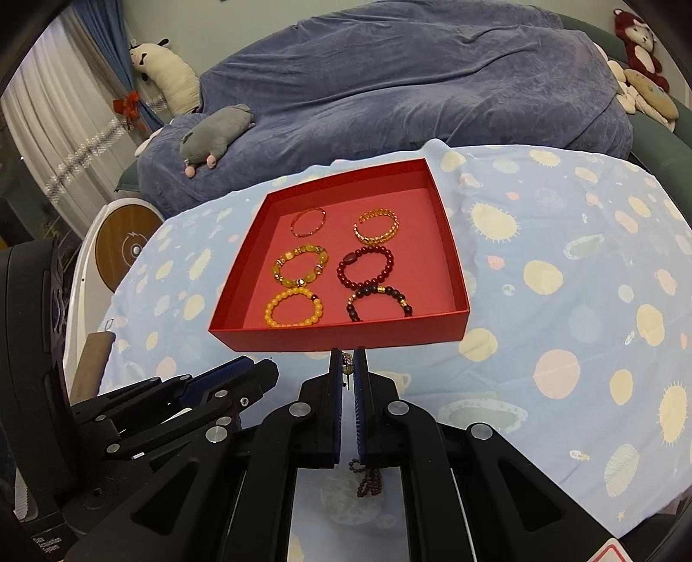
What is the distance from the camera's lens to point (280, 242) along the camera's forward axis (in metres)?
0.370

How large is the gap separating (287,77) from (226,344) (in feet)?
4.370

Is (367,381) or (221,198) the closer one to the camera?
(367,381)

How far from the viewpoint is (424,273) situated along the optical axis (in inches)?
10.53

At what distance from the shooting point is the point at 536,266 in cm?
23.0

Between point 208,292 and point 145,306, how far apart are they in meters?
0.185

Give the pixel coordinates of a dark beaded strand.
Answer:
[370,476]

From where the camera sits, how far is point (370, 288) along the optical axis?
272 mm

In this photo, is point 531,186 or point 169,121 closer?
point 531,186

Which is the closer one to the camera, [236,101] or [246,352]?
[246,352]

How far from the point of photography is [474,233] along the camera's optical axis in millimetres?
270

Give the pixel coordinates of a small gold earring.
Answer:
(346,362)

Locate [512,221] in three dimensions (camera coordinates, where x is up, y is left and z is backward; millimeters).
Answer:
(84, -200, -272)

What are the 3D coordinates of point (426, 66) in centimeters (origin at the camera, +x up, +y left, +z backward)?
(96.4, -33.8, -81.3)

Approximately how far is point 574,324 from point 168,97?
2.218 m

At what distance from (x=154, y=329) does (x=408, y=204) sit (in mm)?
437

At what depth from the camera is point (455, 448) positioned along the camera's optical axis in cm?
6.5

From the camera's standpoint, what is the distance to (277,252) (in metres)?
0.360

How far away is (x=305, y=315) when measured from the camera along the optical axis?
0.280 m
